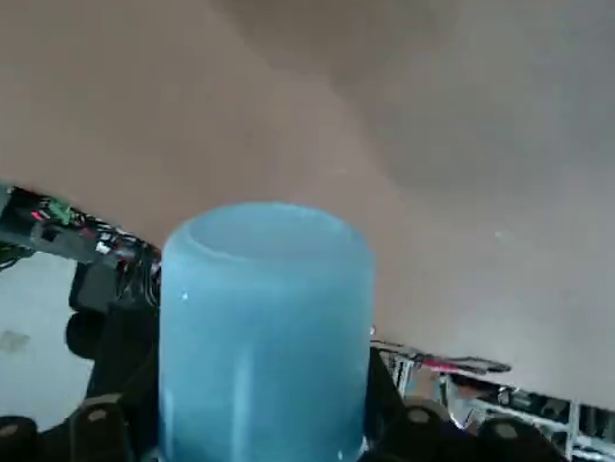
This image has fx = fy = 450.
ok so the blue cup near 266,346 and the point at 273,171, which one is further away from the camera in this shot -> The point at 273,171.
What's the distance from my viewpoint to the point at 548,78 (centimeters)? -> About 13.6 centimeters.
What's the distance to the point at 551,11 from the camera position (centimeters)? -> About 11.4 centimeters.
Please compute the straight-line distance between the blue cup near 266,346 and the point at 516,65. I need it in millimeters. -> About 109 millimeters.
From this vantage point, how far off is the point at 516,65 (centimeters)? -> About 13.5 centimeters.
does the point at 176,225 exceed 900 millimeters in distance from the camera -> No.
